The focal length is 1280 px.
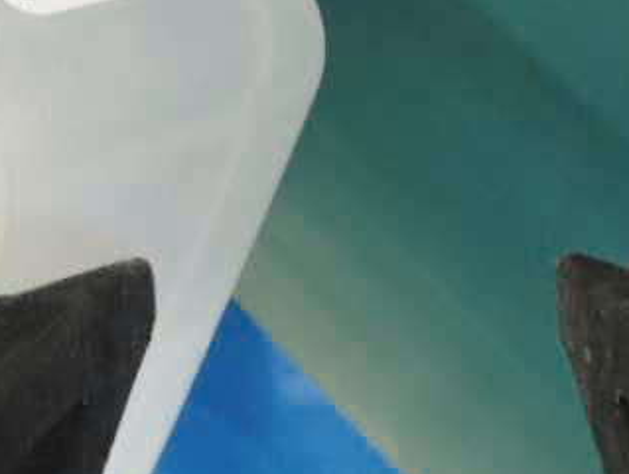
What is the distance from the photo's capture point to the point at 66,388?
12.8 centimetres

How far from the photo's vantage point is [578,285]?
0.473 feet

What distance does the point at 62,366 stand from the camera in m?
0.126

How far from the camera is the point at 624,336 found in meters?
0.127

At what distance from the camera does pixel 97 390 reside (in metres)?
0.138
